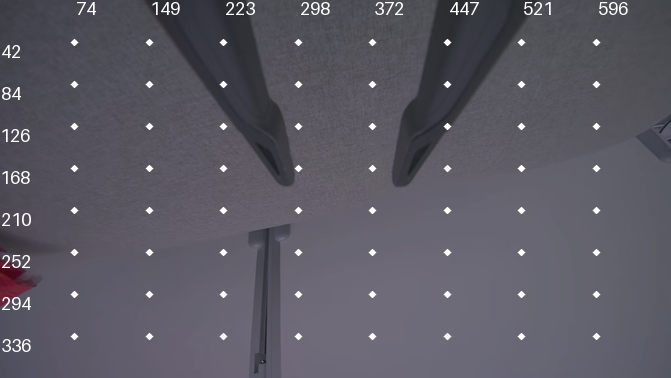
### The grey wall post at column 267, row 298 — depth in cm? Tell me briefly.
Maybe 56.3 centimeters.

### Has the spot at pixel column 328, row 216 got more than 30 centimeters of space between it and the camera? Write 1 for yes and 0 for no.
1

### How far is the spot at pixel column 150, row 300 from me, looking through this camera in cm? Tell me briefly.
Approximately 60.5 centimeters.

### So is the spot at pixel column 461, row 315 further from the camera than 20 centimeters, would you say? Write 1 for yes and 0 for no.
1

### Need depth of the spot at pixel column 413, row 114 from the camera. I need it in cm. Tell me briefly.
Close to 7.9 centimeters.

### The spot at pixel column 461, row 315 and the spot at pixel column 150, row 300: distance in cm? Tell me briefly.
Just about 68.8 centimeters.

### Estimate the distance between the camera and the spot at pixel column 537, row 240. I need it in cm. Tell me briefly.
Roughly 52.2 centimeters.

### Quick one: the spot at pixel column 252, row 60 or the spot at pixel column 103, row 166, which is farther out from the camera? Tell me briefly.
That's the spot at pixel column 103, row 166.

